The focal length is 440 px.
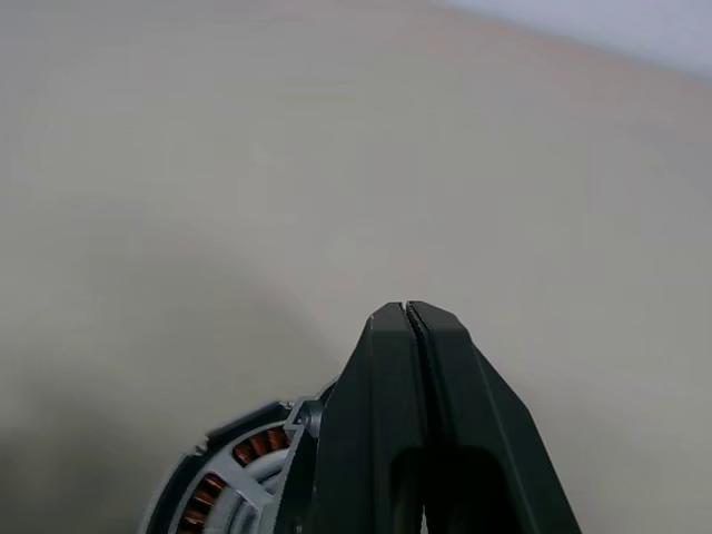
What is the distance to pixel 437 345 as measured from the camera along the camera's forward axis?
71 mm

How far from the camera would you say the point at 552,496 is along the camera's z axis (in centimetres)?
5.6

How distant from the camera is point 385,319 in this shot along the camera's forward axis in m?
0.081

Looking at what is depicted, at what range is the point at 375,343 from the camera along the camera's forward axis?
0.072 metres

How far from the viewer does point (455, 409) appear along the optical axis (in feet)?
0.201

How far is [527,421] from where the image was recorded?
0.064m

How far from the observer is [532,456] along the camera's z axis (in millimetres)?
60

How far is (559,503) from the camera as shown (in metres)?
0.056

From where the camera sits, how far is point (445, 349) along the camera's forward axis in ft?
0.230
